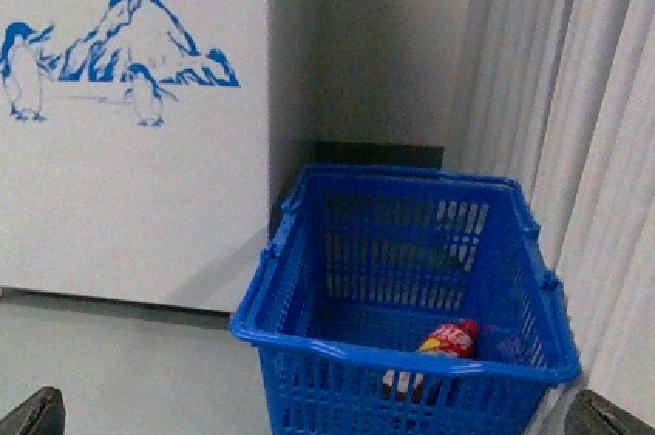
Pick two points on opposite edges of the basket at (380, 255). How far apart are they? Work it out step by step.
Real size ~ 33.7 cm
Edge pixels: (244, 299), (577, 356)
Size in pixels = sqrt((577 - 244)**2 + (356 - 299)**2) = 338 px
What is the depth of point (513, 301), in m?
0.774
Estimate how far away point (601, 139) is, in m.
0.584
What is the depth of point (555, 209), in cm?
70.8
